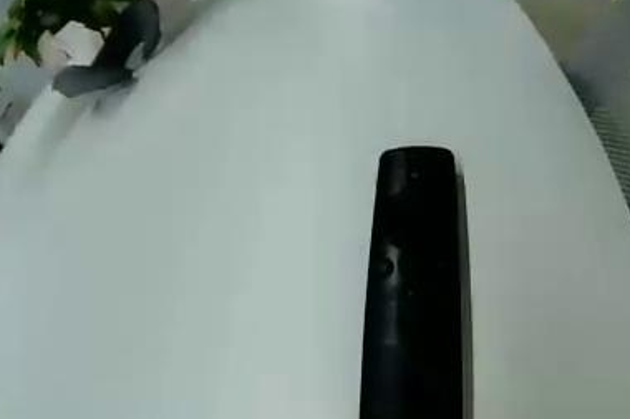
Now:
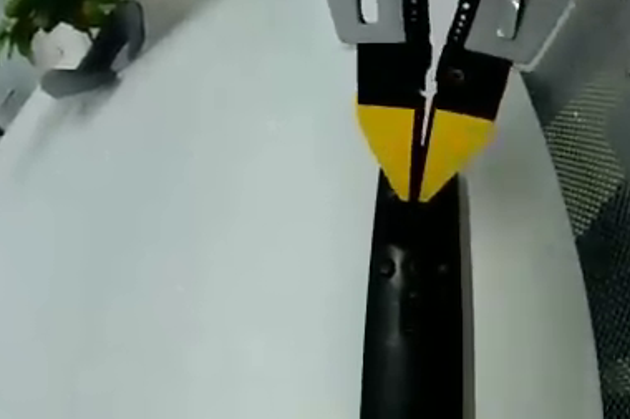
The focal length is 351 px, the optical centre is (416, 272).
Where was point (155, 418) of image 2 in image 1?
out of view
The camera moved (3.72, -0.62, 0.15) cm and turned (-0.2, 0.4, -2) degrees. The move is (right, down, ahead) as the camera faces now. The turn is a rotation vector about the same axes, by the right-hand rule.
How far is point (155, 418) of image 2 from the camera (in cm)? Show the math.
Same point in image 1: out of view, so can't triangulate
Depth by eye ≈ 12.4 cm
